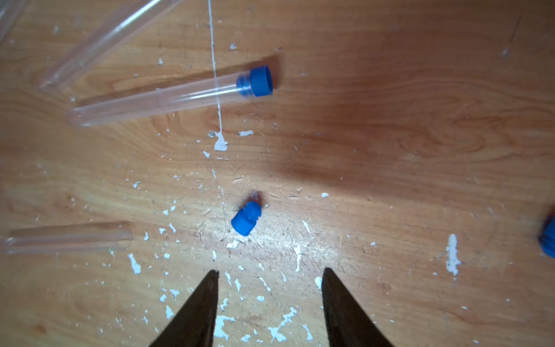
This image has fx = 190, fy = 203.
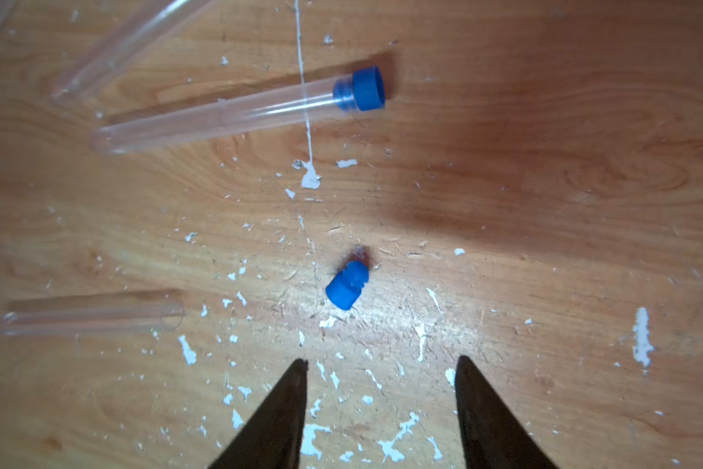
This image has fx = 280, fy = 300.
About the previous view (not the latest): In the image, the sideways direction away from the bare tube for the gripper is right.
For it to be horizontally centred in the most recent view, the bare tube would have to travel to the right.
